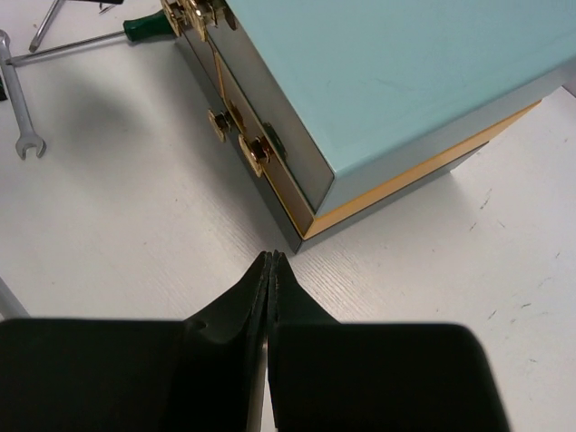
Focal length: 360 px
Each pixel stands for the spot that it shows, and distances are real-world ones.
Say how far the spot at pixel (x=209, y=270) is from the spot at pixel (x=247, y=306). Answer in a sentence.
distance from the spot at pixel (x=209, y=270) to the spot at pixel (x=247, y=306) is roughly 12.4 in
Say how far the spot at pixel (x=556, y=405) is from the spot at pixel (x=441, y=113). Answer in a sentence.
distance from the spot at pixel (x=556, y=405) to the spot at pixel (x=441, y=113) is roughly 15.0 in
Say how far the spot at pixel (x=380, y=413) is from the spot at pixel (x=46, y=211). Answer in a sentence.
distance from the spot at pixel (x=380, y=413) to the spot at pixel (x=46, y=211) is roughly 18.3 in
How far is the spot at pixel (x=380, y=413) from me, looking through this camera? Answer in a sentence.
The camera sees the spot at pixel (x=380, y=413) at a depth of 1.1 in.
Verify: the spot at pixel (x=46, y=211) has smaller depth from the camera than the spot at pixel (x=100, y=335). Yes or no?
no
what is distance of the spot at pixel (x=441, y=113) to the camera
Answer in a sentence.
The range from the camera to the spot at pixel (x=441, y=113) is 7.7 in.
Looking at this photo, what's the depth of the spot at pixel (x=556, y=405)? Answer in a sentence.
Along the camera's viewing axis, the spot at pixel (x=556, y=405) is 14.9 in out.
